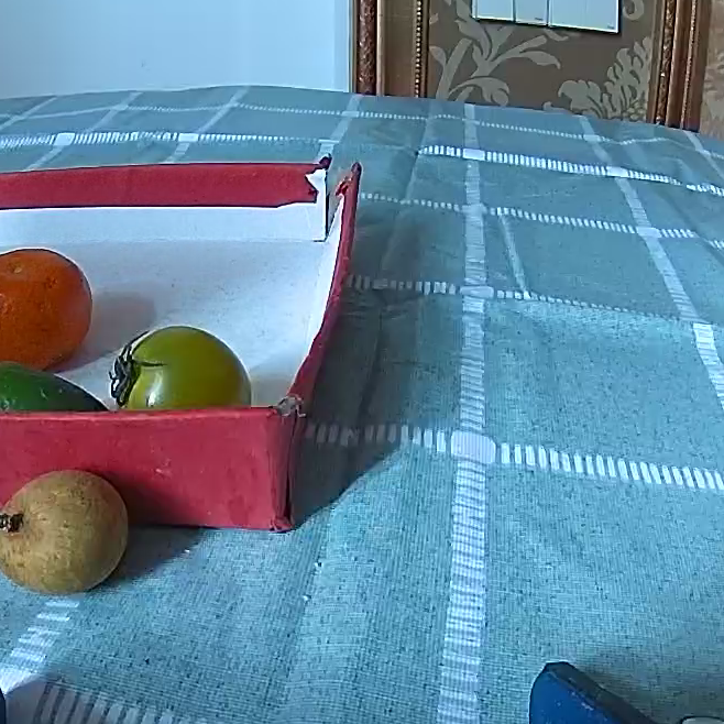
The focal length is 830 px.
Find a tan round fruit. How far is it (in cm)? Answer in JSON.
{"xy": [61, 531], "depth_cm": 17.0}
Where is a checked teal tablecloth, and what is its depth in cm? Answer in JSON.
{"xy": [609, 432], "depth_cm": 23.0}
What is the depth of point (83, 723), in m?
0.153
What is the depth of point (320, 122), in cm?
52.7
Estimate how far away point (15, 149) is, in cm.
51.0
